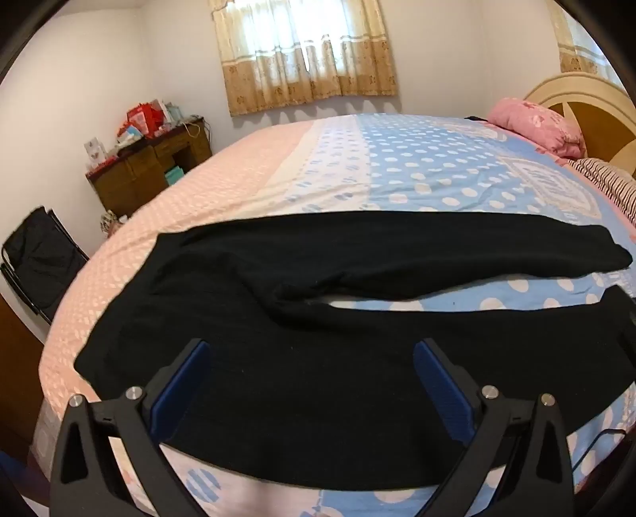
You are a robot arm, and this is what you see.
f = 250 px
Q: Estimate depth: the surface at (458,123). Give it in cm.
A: 88.8
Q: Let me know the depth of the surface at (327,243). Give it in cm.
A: 29.2
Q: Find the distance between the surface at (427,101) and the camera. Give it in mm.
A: 1573
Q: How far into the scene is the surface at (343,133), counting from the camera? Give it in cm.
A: 77.4
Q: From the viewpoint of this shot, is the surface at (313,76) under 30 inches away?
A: No
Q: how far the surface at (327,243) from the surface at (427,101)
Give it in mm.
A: 2201
